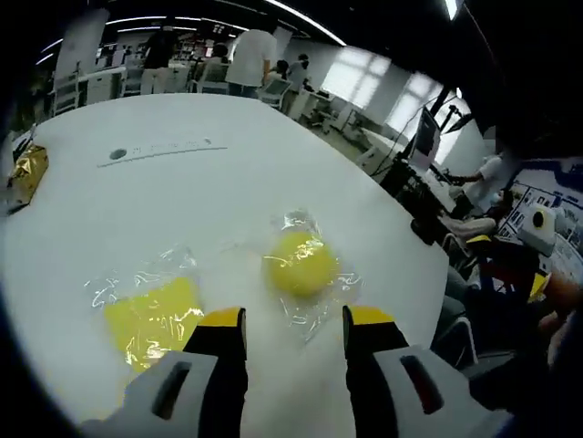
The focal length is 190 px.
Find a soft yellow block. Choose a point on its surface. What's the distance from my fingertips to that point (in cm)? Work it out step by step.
Where the fingertips would meet: at (291, 294), depth ≈ 12.4 cm
Soft yellow block: at (302, 266), depth ≈ 20.2 cm
Ahead = object depth − fingertip depth = 20.2 − 12.4 = 7.8 cm
Right of the fingertips ≈ 1.1 cm
Down from the fingertips ≈ 0.0 cm
Straight-line distance = √(ahead² + right² + down²) = √(7.8² + 1.1² + 0.0²) = 7.9 cm
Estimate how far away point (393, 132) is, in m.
3.851
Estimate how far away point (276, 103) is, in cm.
252.6
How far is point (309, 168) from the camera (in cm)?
47.4
